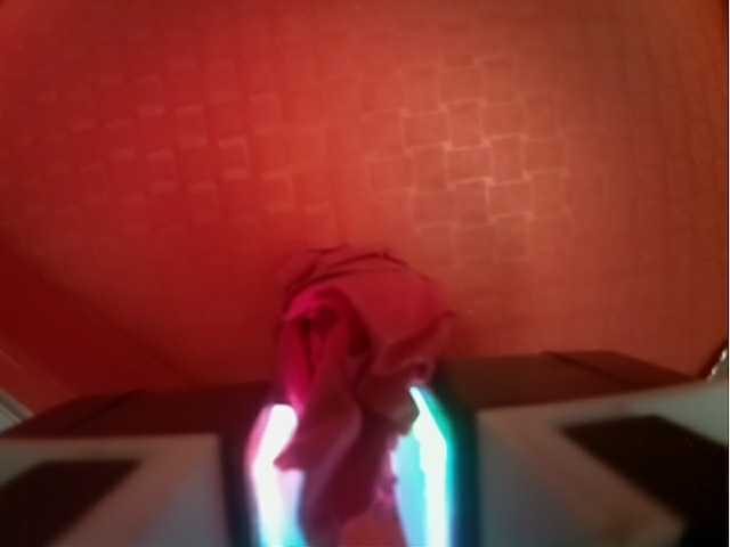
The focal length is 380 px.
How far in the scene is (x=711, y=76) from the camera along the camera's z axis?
0.09m

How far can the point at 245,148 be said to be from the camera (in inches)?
3.44

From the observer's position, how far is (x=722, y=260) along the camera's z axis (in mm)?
95
